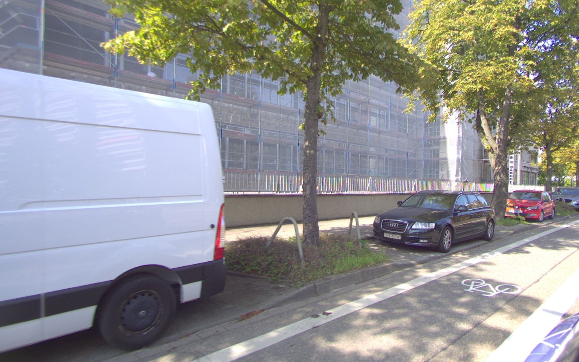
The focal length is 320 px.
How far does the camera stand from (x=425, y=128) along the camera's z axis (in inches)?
1249

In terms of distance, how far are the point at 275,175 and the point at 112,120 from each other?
771 cm

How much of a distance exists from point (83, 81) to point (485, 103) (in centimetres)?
1448

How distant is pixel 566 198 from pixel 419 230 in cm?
2096

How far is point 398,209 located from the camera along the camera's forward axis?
27.1 feet

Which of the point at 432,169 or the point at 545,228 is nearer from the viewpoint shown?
the point at 545,228

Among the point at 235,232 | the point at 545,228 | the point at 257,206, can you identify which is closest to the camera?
the point at 235,232

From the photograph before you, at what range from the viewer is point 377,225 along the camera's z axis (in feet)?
26.7

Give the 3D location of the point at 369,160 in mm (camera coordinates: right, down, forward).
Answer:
(6446, -1642, 26097)

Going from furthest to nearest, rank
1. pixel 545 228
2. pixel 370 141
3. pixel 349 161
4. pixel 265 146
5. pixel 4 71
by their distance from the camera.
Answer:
pixel 370 141, pixel 349 161, pixel 265 146, pixel 545 228, pixel 4 71

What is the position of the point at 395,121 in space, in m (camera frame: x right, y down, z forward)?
(9.45, -5.09, 28.63)

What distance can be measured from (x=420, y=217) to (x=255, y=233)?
4.16 m

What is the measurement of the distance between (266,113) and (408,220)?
15.3 metres

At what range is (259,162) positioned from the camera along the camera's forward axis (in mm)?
19156

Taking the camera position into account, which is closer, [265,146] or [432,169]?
[265,146]

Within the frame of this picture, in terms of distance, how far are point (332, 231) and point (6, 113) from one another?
7876mm

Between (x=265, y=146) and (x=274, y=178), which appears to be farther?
(x=265, y=146)

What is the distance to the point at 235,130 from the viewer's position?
18.1 meters

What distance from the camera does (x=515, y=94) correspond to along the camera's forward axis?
41.3 feet

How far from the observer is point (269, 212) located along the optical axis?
1028cm

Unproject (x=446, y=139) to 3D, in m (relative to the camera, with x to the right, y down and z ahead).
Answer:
(15.55, -3.94, 32.03)

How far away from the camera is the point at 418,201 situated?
8931mm

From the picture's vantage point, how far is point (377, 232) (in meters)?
8.13
